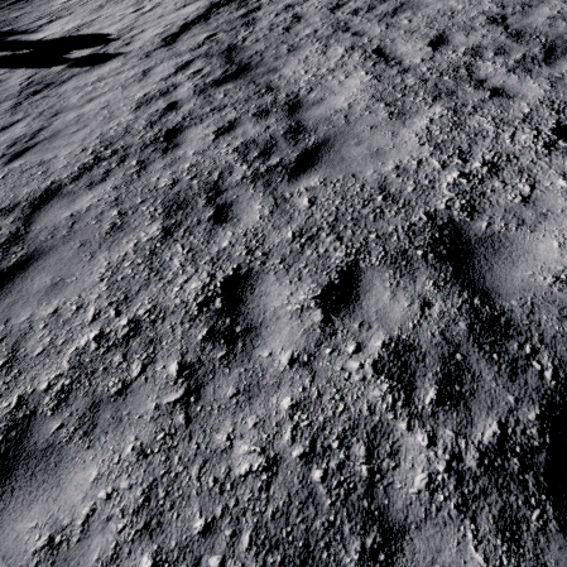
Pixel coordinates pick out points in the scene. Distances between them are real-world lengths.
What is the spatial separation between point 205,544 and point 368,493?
103 centimetres

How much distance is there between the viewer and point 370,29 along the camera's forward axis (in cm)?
792

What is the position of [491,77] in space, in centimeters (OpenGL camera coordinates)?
(306, 302, -548)

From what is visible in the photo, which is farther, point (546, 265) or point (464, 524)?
point (546, 265)

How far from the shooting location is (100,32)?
561 inches

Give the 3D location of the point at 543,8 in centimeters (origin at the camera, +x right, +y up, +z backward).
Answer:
(464, 490, -647)

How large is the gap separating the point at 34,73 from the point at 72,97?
409 cm

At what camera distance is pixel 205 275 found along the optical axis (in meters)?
4.22

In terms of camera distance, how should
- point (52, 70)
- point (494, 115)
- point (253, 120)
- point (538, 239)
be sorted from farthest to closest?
point (52, 70) > point (253, 120) > point (494, 115) > point (538, 239)

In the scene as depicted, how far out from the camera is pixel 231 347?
3540 millimetres

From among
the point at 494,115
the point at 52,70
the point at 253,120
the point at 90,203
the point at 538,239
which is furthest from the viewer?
the point at 52,70

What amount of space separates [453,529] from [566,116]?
15.3 ft

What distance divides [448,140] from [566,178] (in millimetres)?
1424

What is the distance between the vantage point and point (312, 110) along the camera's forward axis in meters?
6.25

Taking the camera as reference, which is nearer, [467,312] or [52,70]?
[467,312]

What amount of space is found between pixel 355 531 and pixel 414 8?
9.60 metres

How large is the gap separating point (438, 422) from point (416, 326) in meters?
0.77

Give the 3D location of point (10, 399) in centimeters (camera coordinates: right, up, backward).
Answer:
(-234, -98, -376)

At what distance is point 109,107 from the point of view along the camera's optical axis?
332 inches

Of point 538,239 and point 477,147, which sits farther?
point 477,147

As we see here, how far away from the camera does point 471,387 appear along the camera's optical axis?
284 centimetres

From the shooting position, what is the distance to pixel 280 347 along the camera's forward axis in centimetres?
342

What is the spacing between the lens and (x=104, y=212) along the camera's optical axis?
5.55 metres
